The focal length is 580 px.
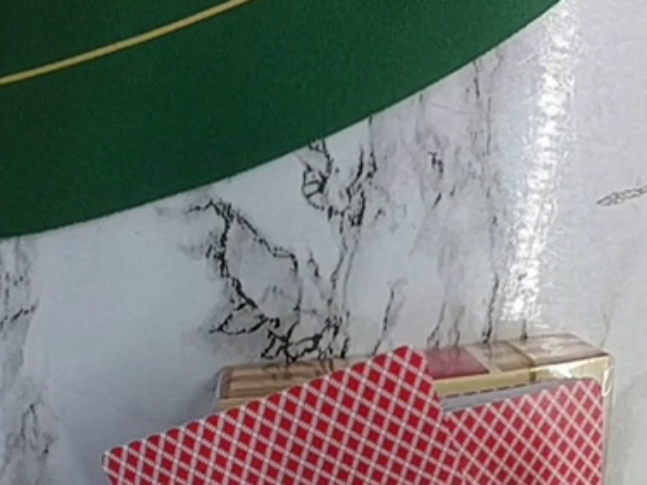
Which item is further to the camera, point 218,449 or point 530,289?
point 530,289

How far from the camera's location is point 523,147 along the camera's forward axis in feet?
0.44

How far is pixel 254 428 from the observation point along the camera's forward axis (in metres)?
0.10

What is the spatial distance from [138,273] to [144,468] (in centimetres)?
4.8

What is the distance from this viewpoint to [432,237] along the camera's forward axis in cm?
13.6

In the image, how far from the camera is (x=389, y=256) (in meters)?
0.14

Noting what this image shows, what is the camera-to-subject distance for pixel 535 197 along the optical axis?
0.449ft

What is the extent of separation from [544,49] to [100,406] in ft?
0.46

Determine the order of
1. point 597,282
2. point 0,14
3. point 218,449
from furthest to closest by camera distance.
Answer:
point 597,282
point 0,14
point 218,449

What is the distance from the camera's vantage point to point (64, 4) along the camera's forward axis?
0.12 m

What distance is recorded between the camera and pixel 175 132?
0.414ft

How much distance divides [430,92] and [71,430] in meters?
0.12

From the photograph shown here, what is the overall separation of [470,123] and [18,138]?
107mm

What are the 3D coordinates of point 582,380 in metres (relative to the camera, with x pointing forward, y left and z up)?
(0.104, -0.051, -0.027)

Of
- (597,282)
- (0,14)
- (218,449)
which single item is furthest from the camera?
(597,282)

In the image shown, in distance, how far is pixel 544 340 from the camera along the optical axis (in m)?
0.14

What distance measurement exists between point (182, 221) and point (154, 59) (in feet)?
0.12

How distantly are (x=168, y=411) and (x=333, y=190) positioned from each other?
6.6 centimetres

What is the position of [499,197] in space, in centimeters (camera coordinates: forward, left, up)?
(13.6, -4.2, 1.1)

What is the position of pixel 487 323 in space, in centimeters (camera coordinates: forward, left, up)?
(13.9, -4.0, -2.0)

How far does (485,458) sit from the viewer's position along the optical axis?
104 mm

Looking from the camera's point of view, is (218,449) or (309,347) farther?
(309,347)
